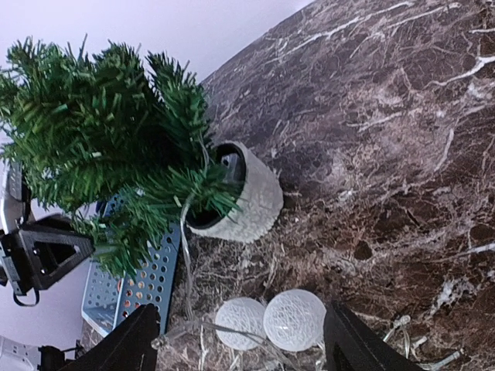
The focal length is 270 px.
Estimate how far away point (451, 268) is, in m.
0.138
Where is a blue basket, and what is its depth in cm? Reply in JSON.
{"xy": [107, 305], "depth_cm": 44.1}
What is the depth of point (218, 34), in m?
0.539
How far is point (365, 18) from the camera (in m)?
0.292
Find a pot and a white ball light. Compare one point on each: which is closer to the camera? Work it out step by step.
Pot: at (260, 201), depth ≈ 24.7 cm
White ball light: at (295, 313), depth ≈ 17.8 cm
Depths: 17.8 < 24.7
Closer to the camera: white ball light
